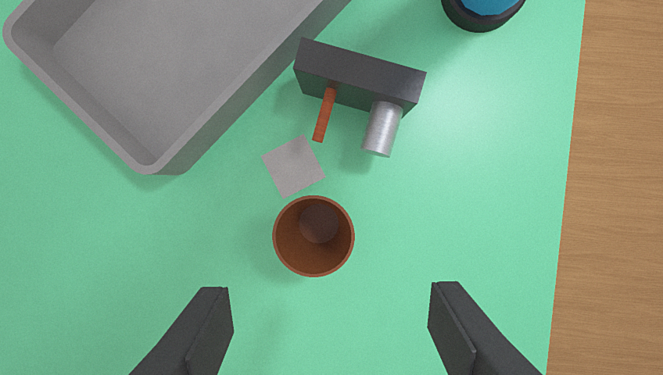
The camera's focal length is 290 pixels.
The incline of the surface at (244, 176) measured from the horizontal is 0°.
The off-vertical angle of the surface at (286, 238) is 8°.
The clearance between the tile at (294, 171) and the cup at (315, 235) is 0.018 m.
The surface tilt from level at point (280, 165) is 0°.
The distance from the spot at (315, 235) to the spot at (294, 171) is 0.078 m.
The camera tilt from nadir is 2°.
